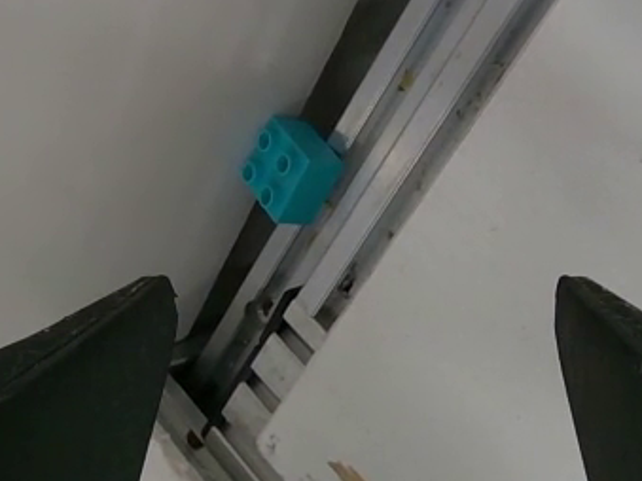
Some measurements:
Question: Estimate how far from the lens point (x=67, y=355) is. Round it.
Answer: Close to 4 in.

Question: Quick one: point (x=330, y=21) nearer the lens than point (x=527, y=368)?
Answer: Nope.

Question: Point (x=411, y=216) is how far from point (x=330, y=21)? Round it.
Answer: Around 4 in.

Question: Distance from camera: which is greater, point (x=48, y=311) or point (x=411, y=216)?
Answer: I think point (x=48, y=311).

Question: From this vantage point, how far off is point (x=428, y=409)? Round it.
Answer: Close to 9 in.

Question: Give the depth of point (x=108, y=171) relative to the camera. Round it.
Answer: Estimated at 10 in.

